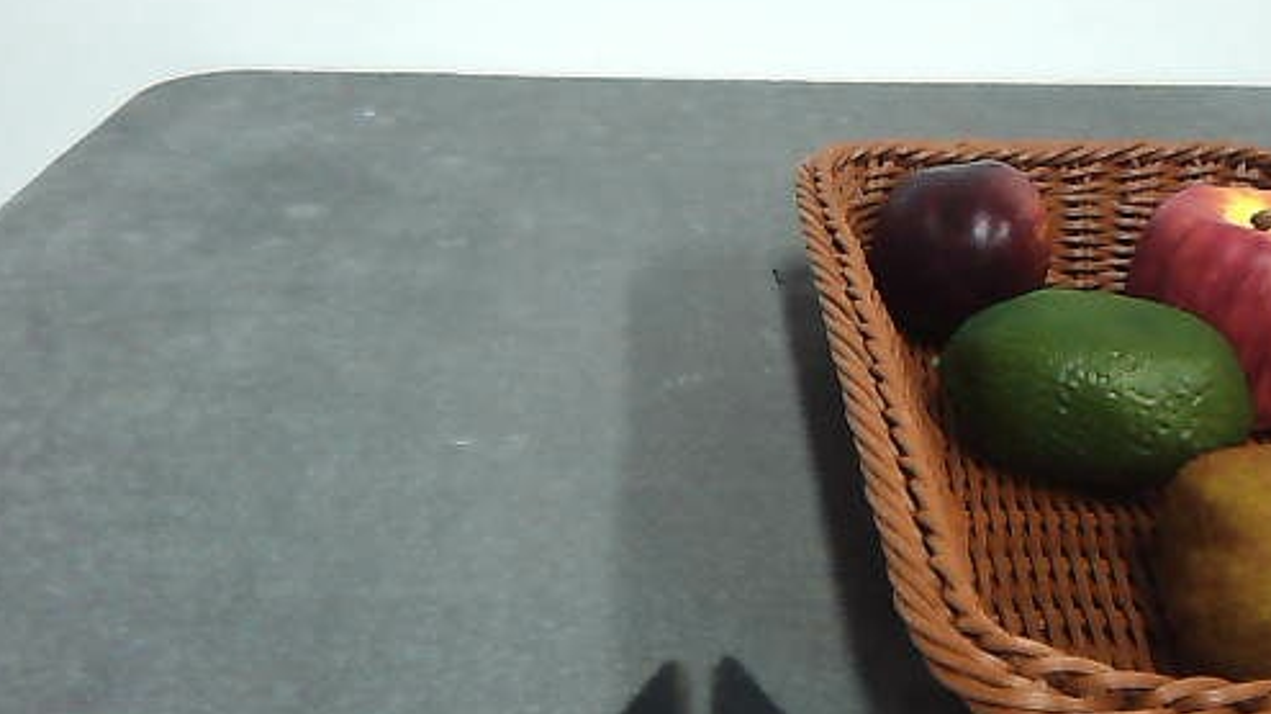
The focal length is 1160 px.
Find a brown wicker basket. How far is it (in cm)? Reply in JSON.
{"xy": [1023, 592], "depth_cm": 30.4}
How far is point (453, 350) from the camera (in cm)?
41.8
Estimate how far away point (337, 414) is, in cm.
38.1
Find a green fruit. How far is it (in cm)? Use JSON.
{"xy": [1074, 386], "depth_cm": 31.8}
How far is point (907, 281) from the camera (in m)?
0.40
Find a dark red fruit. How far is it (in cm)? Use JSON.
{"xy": [959, 245], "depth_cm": 38.5}
